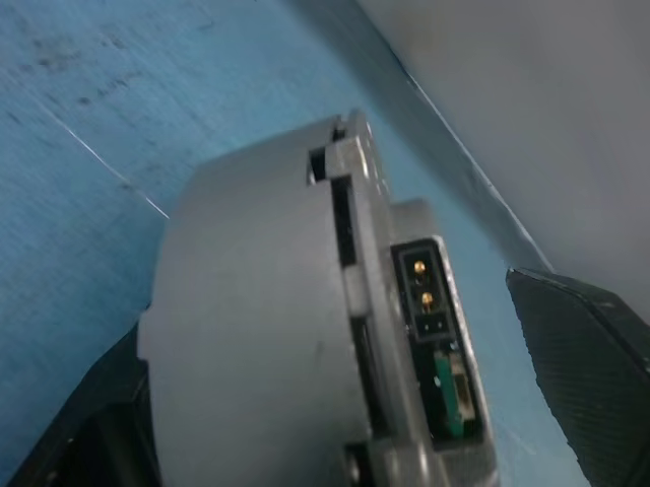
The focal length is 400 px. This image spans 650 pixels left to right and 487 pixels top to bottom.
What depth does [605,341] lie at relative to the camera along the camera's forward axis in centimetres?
6.7

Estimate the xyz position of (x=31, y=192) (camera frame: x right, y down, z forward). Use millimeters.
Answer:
(-66, -13, 89)

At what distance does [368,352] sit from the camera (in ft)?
0.194

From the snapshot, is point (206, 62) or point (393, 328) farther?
point (206, 62)

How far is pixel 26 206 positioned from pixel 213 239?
5.3 centimetres

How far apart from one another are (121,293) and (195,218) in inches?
1.55

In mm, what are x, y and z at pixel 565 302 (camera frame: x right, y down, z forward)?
(48, 11, 78)

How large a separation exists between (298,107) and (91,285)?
14.5cm

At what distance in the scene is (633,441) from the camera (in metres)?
0.062

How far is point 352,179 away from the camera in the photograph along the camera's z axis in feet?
0.225

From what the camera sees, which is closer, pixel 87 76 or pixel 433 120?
pixel 87 76

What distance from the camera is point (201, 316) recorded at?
6.1 centimetres

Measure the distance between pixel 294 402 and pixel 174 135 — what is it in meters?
0.101

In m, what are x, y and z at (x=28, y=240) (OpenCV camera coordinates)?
(-0.063, -0.001, 0.084)

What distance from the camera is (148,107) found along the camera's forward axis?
12.4cm

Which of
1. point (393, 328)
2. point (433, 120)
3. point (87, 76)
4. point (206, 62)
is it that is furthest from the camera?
point (433, 120)

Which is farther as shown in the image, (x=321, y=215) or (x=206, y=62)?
(x=206, y=62)

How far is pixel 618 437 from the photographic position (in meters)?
0.065

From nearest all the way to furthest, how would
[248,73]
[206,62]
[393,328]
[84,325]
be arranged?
[393,328] → [84,325] → [206,62] → [248,73]

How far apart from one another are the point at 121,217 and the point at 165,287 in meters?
0.047

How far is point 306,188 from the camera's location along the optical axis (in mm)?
66

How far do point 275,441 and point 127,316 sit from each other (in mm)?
53

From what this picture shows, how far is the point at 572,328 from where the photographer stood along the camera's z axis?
76 millimetres
